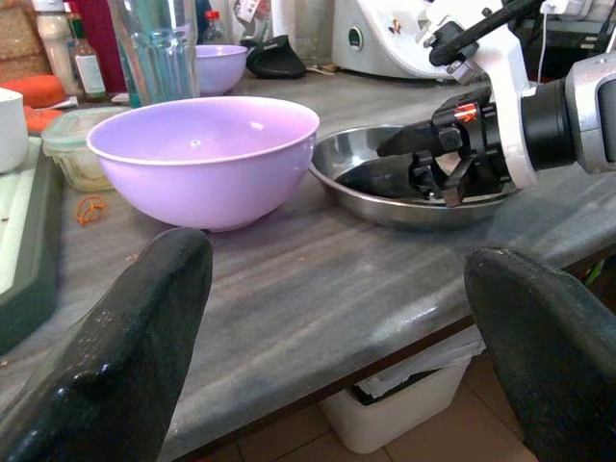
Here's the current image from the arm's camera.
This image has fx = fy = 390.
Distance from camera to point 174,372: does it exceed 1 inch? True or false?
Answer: true
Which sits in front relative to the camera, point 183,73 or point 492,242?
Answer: The closer one is point 492,242.
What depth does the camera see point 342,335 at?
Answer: Maybe 7.2 inches.
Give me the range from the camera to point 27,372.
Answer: It's about 6.5 inches away.
